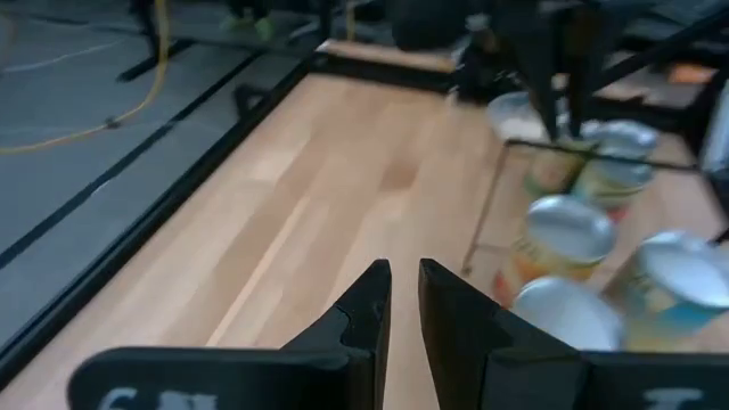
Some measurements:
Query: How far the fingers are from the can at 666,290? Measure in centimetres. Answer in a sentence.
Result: The can at 666,290 lies roughly 25.0 cm from the fingertips.
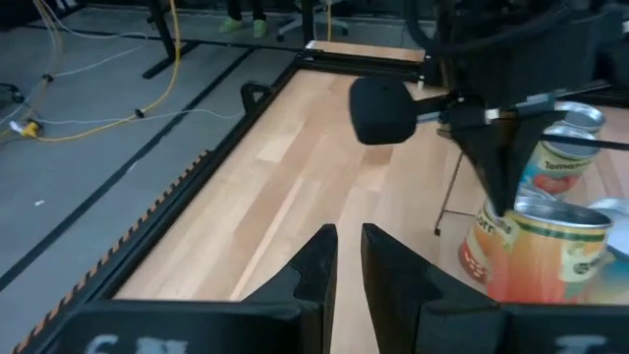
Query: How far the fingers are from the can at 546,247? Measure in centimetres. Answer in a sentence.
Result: The can at 546,247 lies roughly 17.8 cm from the fingertips.
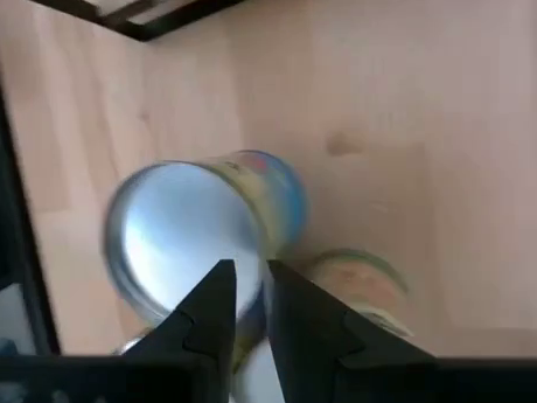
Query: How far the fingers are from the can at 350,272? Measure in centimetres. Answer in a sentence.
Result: The can at 350,272 lies roughly 8.5 cm from the fingertips.
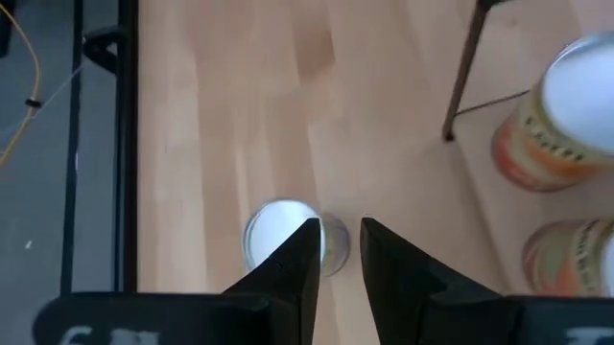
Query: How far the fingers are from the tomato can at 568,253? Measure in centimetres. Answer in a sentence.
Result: The tomato can at 568,253 lies roughly 14.4 cm from the fingertips.
